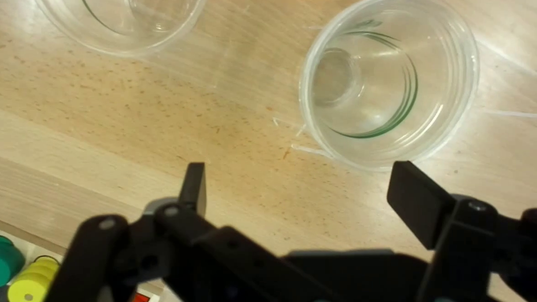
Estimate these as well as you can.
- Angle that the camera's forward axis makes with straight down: 16 deg
